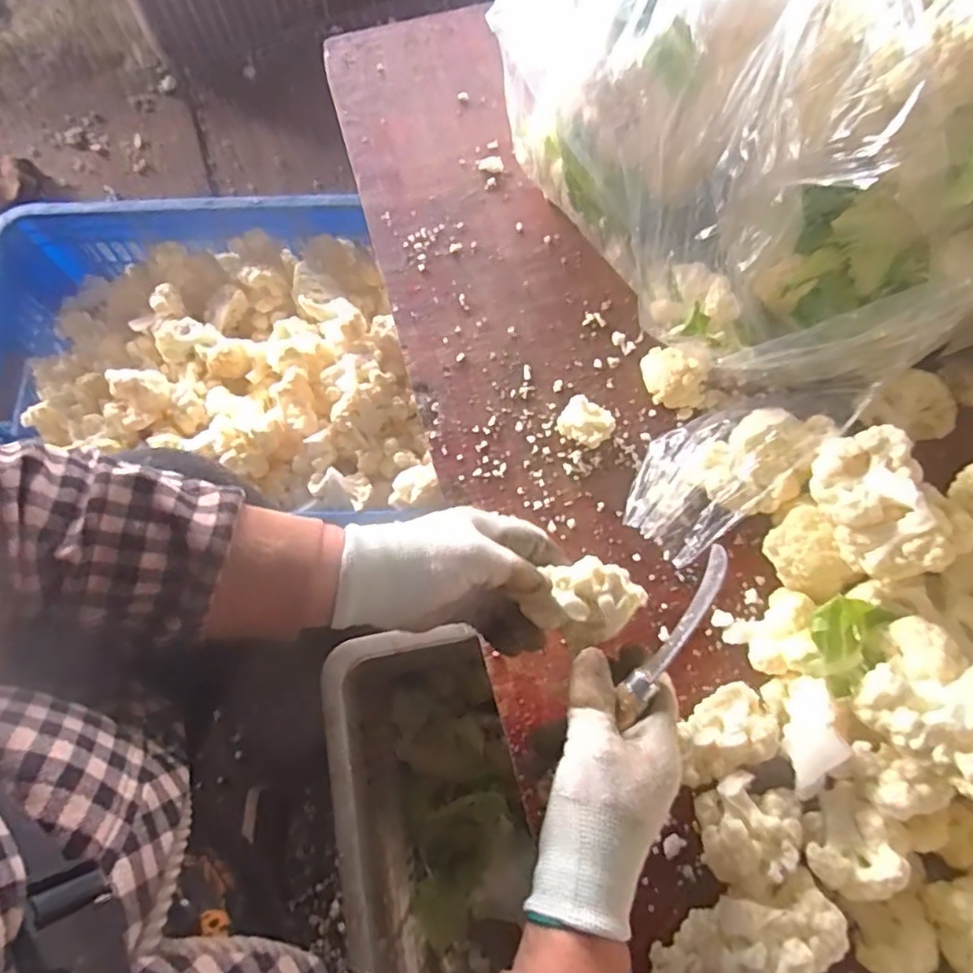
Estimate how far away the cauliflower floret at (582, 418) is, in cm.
48.4
